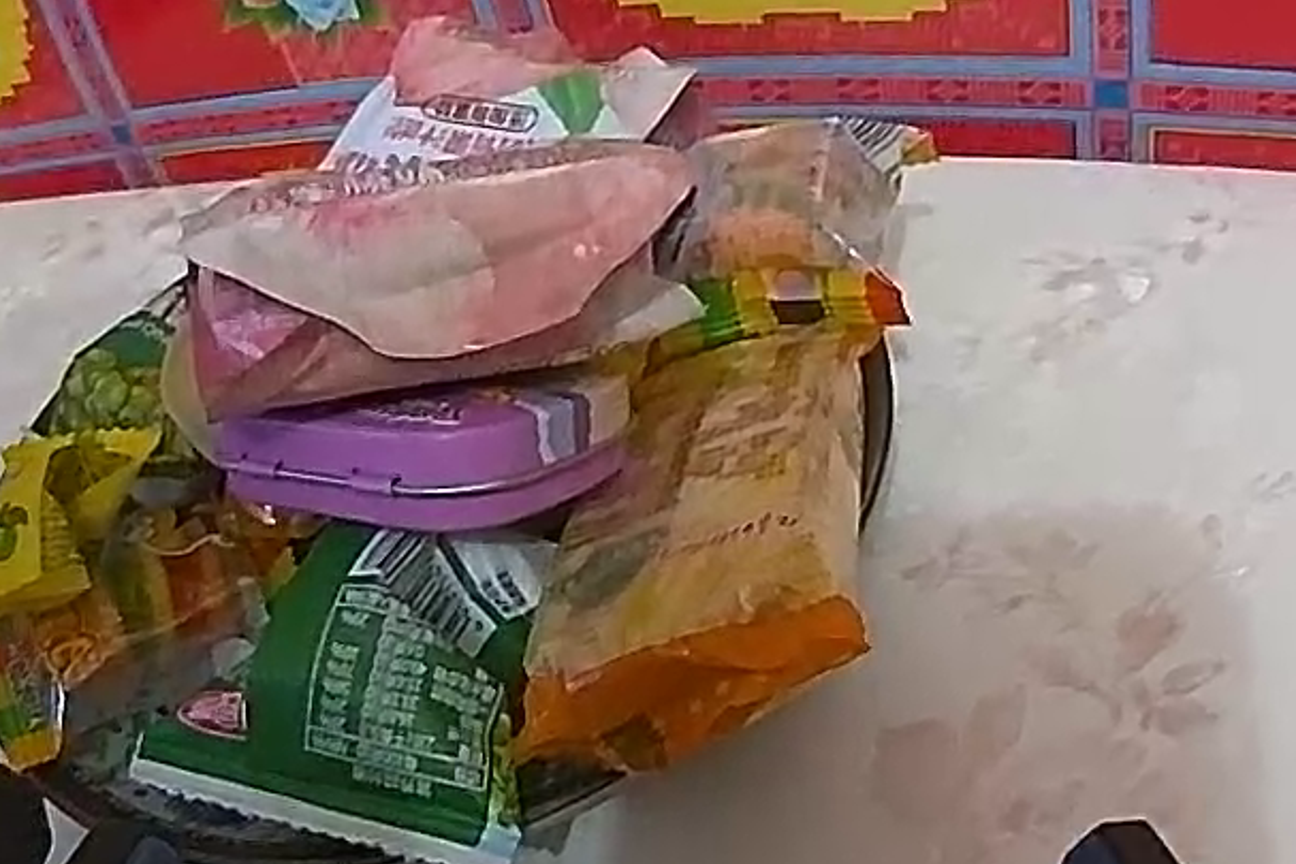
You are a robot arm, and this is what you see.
What does the purple tin at <415, 453> measure lengthwise? Tell me briefly. 58 mm.
How much is the distance from the dark round plate at <287, 841> to the green packet at <361, 709>? Tell me briefly. Approximately 26 mm.
I'm trying to tell which is farther from the camera, the pink bag at <447, 261> or the yellow packet at <30, 528>. Tell me briefly. It's the yellow packet.
What's the distance from my viewpoint to the orange packet at <724, 549>? Tell me briefly. The depth is 162 mm.
How far away from the viewer does the dark round plate at <287, 841> sit? Tell me briefly. It's roughly 176 mm from the lens.
40 mm wide hole, the purple tin at <415, 453> pass or not
(Y/N) Y
